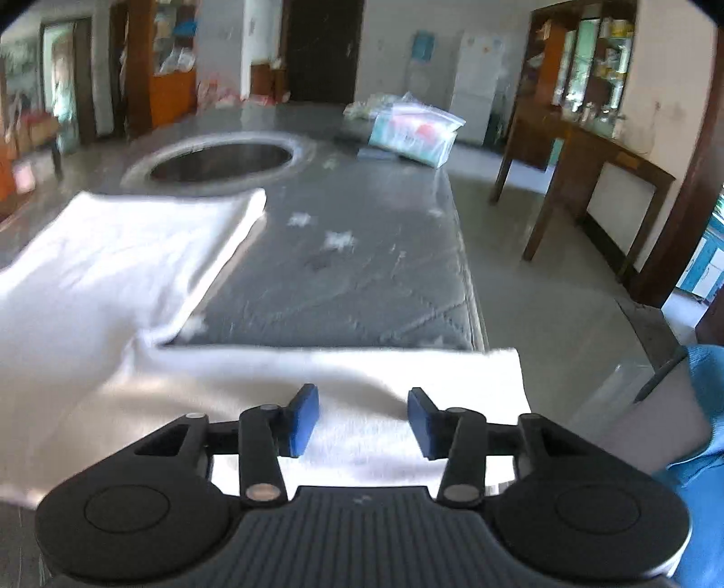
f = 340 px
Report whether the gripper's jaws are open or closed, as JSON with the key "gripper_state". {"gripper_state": "open"}
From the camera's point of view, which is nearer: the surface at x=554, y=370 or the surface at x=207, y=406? the surface at x=207, y=406
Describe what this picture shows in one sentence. A black two-fingered gripper is held over a dark table partly covered with white cloth, in a room with wooden furniture in the background.
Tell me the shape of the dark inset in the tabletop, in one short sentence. It is round.
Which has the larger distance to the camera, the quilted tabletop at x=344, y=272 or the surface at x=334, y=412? the quilted tabletop at x=344, y=272
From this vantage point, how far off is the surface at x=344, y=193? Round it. 16 inches
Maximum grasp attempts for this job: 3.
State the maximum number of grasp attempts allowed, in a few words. 3 grasp attempts
